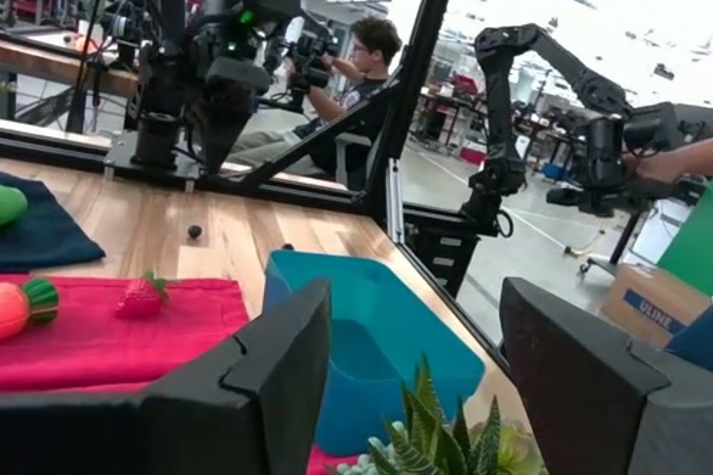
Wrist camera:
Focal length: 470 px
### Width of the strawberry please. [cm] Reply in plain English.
About 3.4 cm.

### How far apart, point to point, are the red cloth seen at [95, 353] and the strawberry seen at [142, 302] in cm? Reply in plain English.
~6.4 cm

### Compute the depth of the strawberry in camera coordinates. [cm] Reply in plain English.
Close to 38.7 cm.

